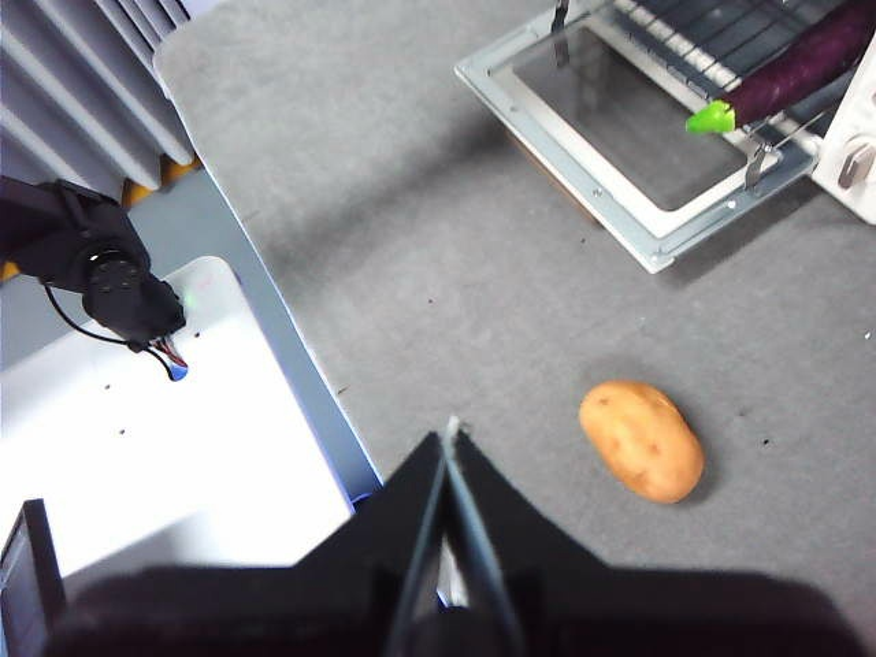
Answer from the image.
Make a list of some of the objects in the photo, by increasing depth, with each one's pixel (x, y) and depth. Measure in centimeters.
1. orange potato: [641, 435]; 41.0 cm
2. purple eggplant: [832, 45]; 43.0 cm
3. white toaster oven: [602, 93]; 61.1 cm

